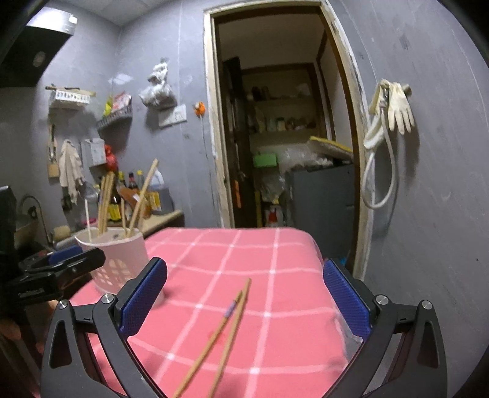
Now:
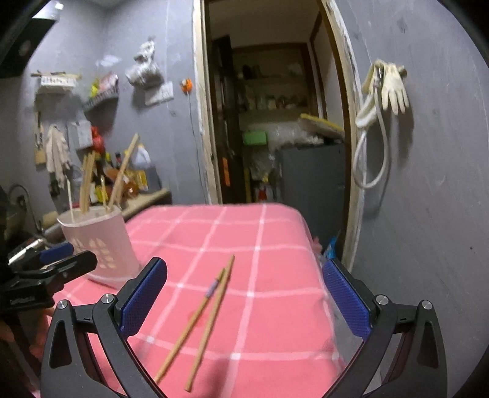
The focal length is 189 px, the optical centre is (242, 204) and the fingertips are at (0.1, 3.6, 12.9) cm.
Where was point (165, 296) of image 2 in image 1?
[184, 315]
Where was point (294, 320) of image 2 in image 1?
[308, 337]
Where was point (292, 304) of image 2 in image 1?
[306, 323]
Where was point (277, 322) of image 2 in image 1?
[292, 339]
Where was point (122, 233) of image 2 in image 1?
[143, 256]
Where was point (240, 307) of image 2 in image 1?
[258, 326]
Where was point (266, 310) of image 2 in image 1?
[282, 329]
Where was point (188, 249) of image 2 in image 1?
[205, 271]
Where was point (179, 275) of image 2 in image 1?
[198, 297]
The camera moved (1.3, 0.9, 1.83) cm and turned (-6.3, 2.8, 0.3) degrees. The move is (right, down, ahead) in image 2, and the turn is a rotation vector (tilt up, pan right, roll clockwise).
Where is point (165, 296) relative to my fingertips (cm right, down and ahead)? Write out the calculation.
Same point in image 1: (184, 315)
Lens distortion: too large to triangulate
Depth ~ 23.8 cm
Right of the camera ~ -11.5 cm
Down from the camera ~ 13.5 cm
Offset = (right, down, depth) - fingertips = (-11.5, 13.5, 23.8) - (0.1, 3.6, 12.9) = (-11.6, 9.9, 10.9) cm
Between the fingers? no
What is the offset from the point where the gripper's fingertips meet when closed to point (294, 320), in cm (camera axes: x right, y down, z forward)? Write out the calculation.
Same point in image 1: (308, 337)
Lens distortion: too large to triangulate
Depth ~ 18.4 cm
Right of the camera ~ 6.0 cm
Down from the camera ~ 13.5 cm
Offset = (right, down, depth) - fingertips = (6.0, 13.5, 18.4) - (0.1, 3.6, 12.9) = (5.9, 9.9, 5.5) cm
Between the fingers? no
